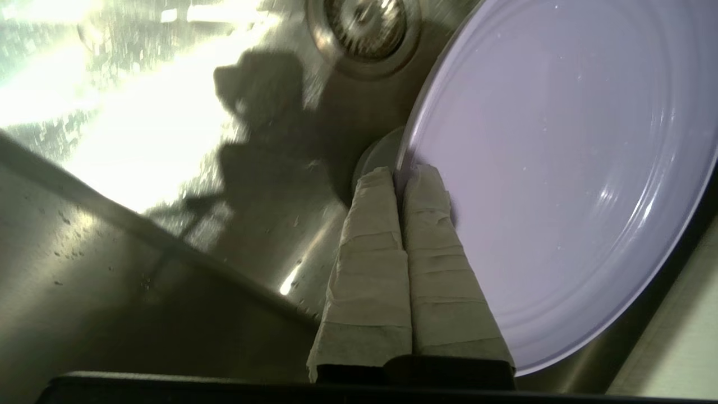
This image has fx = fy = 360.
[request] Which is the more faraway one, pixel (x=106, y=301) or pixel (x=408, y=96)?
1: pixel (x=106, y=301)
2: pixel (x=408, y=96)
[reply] 2
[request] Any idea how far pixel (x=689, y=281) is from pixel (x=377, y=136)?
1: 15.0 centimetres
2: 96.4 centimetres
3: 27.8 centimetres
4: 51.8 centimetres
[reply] 3
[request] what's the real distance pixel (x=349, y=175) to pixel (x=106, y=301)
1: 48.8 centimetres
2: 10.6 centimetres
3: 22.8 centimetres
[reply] 3
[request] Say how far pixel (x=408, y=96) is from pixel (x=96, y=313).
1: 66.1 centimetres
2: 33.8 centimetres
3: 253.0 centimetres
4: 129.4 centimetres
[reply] 2
